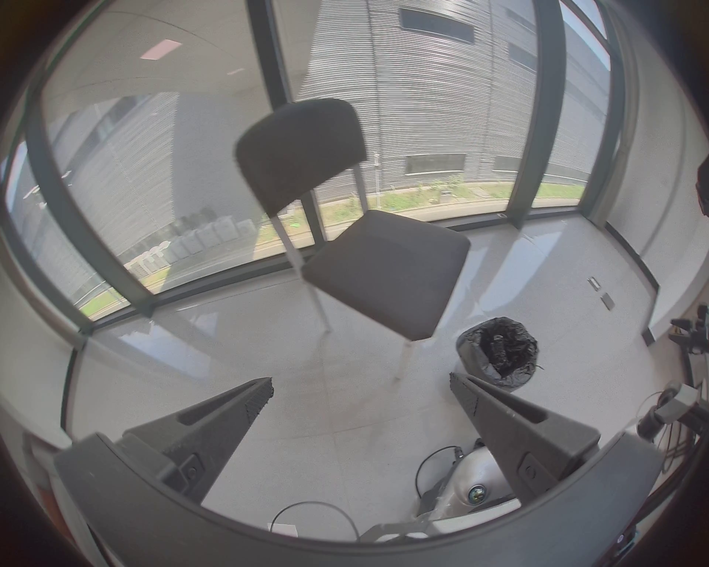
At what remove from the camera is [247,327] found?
2.904 feet

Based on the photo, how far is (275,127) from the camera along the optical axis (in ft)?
0.964

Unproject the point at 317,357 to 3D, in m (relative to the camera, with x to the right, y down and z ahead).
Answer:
(-0.159, 0.314, 0.773)

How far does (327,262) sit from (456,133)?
98.7 cm

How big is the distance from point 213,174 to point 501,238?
170.6 centimetres

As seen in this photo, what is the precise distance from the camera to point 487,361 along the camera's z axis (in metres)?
0.465

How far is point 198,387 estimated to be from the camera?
693 mm

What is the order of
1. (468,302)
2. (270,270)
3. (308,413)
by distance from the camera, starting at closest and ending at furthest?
1. (308,413)
2. (468,302)
3. (270,270)

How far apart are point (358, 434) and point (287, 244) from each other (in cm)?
67.0

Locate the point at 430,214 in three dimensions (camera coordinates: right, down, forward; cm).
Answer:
(48.6, -44.0, 114.2)

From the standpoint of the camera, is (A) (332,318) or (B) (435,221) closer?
(A) (332,318)

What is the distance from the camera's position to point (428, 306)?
0.386 m

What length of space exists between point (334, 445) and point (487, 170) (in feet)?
5.362

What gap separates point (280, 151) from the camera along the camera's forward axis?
0.322 meters

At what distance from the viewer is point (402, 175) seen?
36.24 inches

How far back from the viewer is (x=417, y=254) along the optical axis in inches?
18.78

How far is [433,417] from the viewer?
0.579 metres

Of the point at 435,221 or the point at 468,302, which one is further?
the point at 435,221

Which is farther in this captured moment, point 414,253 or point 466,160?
point 466,160

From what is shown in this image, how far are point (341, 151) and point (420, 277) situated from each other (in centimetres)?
38.0

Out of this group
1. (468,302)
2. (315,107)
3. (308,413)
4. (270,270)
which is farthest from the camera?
(270,270)

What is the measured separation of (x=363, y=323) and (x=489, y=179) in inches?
47.78

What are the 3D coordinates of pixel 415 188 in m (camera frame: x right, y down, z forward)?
(0.340, -0.533, 0.986)
